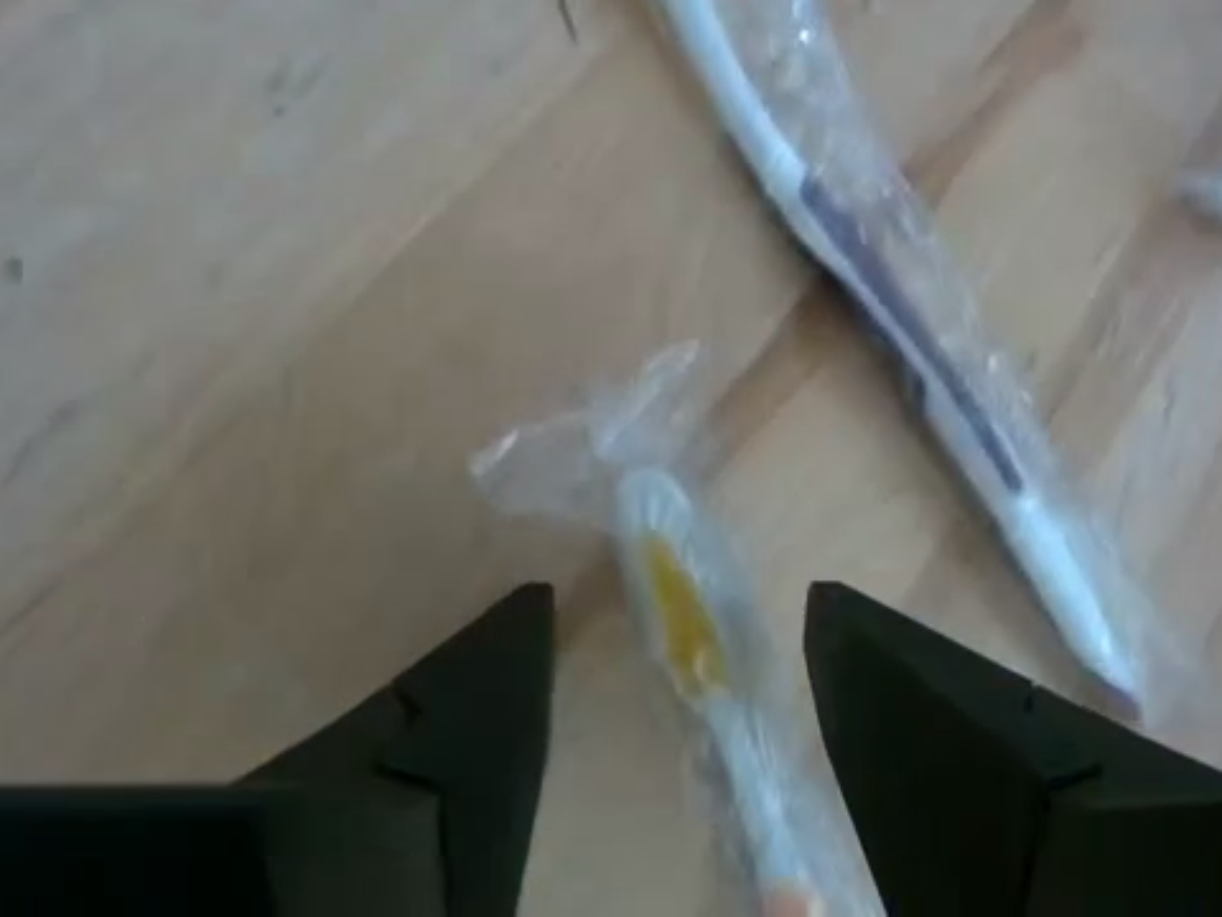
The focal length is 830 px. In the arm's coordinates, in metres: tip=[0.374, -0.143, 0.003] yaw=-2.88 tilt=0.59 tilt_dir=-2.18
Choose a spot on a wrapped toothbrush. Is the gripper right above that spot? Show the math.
Wrapped toothbrush: at (698, 635)
Going straight down, the gripper lands at: (658, 606)
Gap right in the picture ≈ 0.007 m
Gap up in the picture ≈ -0.004 m
Picture right, in the arm's axes = (cos(yaw), sin(yaw)) = (cos(-2.88), sin(-2.88)) = (-0.966, -0.259)
Picture up, in the arm's axes = (-sin(yaw), cos(yaw)) = (0.259, -0.966)
Move = gap right * picture right + gap up * picture up = 0.007 * (-0.966, -0.259) + (-0.004) * (0.259, -0.966) = (-0.008, 0.002) m
New position = tip + move = (0.374, -0.143) + (-0.008, 0.002) = (0.366, -0.141) m
Length of the move = sqrt((-0.008)^2 + 0.002^2) = 0.008 m
Lined up (within 0.02 m)? 0.008 < 0.02, so yes
